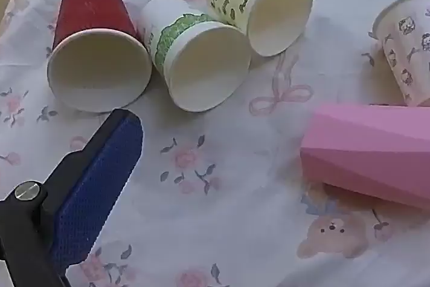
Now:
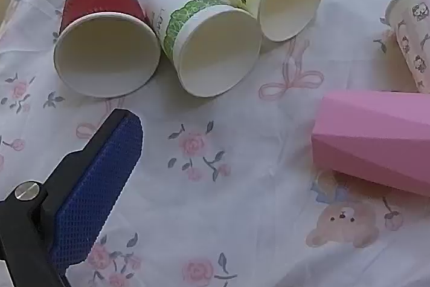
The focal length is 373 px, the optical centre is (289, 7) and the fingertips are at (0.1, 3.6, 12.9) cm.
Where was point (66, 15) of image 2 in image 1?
[58, 30]
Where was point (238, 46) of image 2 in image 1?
[228, 62]
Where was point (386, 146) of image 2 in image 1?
[375, 158]
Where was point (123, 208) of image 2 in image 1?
[117, 219]
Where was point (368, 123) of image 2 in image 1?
[354, 137]
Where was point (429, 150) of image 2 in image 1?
[418, 161]
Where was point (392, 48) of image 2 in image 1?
[380, 62]
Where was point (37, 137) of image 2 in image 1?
[31, 150]
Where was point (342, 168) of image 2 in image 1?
[332, 181]
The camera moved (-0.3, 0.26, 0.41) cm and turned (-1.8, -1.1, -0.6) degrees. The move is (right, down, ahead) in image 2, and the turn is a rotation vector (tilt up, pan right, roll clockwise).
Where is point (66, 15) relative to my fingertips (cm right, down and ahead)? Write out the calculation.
Same point in image 1: (58, 30)
Lens distortion: too large to triangulate
Depth by eye ≈ 25.2 cm
Right of the camera ≈ -17.3 cm
Down from the camera ≈ 0.6 cm
Offset = (right, down, depth) − fingertips = (-17.3, 0.6, 25.2) − (0.1, 3.6, 12.9) = (-17.4, -3.0, 12.3) cm
Between the fingers? no
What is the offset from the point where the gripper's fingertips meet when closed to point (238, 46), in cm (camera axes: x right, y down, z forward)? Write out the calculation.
Same point in image 1: (228, 62)
Lens distortion: small
Corrected for the turn = (228, 62) rotated by (1.8, 1.1, 0.6) degrees = (235, 49)
Parallax in x = 235 − 238 = -3 px, too small to triangulate
Depth by eye ≈ 27.0 cm
Right of the camera = (x − centre x) × depth ÷ focal length = (238 − 289) × 27.0 ÷ 373 = -3.7 cm
Down from the camera = (y − centre y) × depth ÷ focal length = (46 − 7) × 27.0 ÷ 373 = 2.8 cm
Offset = (right, down, depth) − fingertips = (-3.7, 2.8, 27.0) − (0.1, 3.6, 12.9) = (-3.8, -0.8, 14.1) cm
Between the fingers? no
